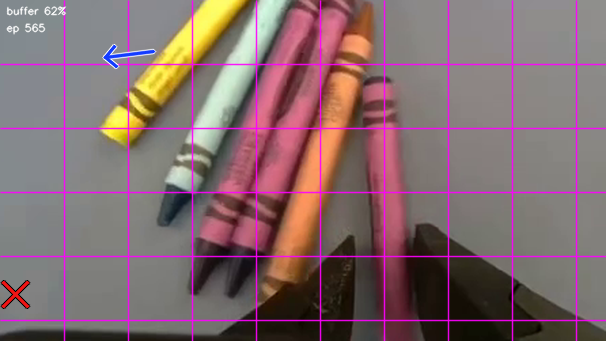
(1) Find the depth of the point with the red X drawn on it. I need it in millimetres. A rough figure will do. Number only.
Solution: 115
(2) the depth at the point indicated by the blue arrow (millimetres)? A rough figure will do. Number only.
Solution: 131
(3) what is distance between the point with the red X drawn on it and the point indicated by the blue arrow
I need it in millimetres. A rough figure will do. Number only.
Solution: 68
